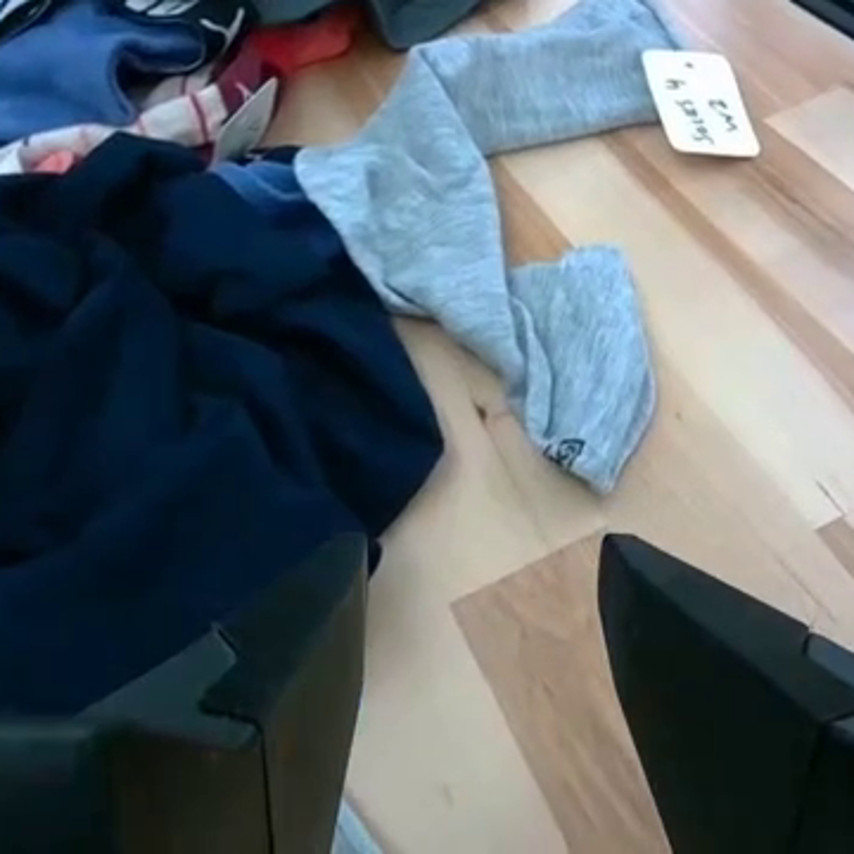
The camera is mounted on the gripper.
The long grey sock at <496, 93> stays where it is. Does the navy garment at <96, 383> need to be moved left or right to reach it?
Right
Measured directly from the gripper's fingertips, is the paper tag at <691, 81> at most 0.5 meters away? Reply YES or NO.
YES
is the navy garment at <96, 383> down or up from the long grey sock at <496, 93> in the photo? one word answer
Down
If the gripper were moved 0.3 meters forward, would its fingertips pass beyond the long grey sock at <496, 93>? Reply YES or NO.
YES
Is 0.064 meters forward too short, in the sense that the gripper's fingertips would stop short of the navy garment at <96, 383>? Reply YES or NO.
YES
